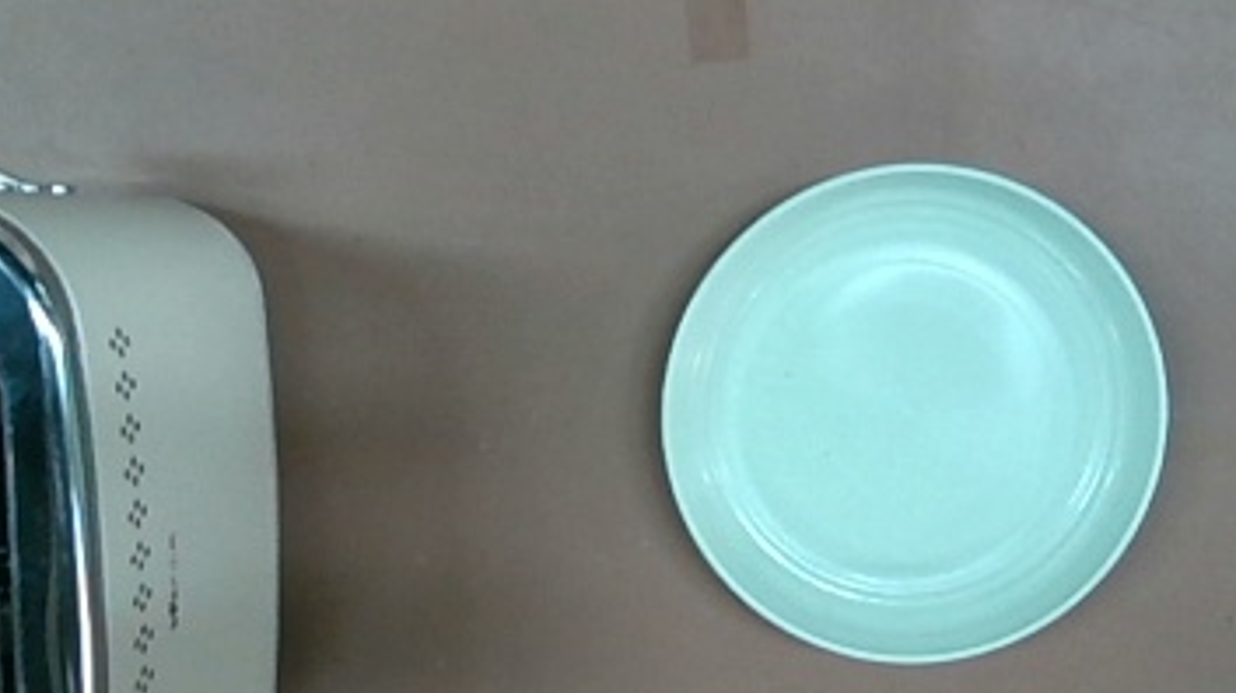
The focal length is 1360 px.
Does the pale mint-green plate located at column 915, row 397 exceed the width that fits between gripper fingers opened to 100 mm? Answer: Yes.
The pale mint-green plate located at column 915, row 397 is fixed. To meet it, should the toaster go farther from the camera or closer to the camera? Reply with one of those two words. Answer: Farther.
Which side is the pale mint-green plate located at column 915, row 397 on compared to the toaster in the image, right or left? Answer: Right.
